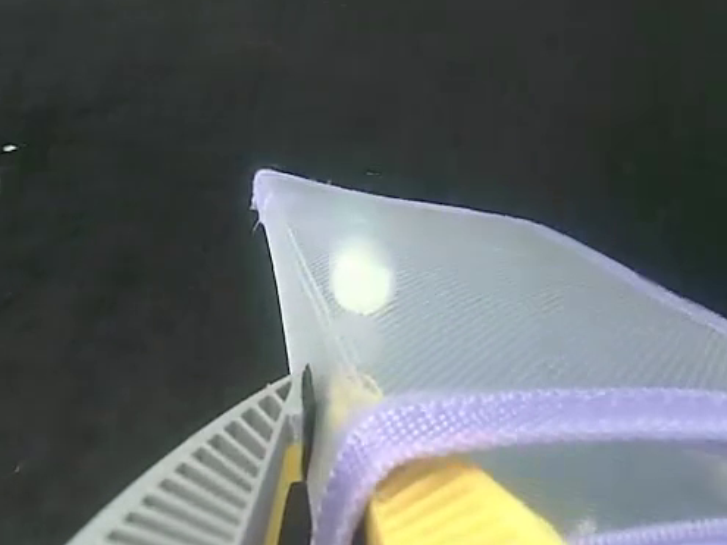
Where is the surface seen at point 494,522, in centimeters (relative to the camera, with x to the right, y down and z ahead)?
(1.7, 3.3, 8.7)

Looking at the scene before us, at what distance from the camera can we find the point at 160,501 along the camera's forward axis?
0.09 m

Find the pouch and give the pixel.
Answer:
[547, 335]

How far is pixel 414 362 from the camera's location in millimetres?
174

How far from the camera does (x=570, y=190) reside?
32.7cm

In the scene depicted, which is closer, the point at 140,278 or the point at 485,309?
the point at 485,309

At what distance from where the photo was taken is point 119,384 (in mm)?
304

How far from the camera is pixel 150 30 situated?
324mm

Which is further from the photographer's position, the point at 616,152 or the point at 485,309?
the point at 616,152

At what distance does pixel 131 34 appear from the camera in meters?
0.32

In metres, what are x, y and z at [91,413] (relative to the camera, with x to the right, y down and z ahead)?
(-0.121, 0.063, 0.302)

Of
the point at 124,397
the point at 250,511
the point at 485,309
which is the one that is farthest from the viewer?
the point at 124,397

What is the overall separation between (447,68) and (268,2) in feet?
0.30

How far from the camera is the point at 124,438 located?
0.30 m

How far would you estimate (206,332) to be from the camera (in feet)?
1.01

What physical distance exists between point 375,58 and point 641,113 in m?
0.14

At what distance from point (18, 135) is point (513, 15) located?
0.796ft

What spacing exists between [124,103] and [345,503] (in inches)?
10.70
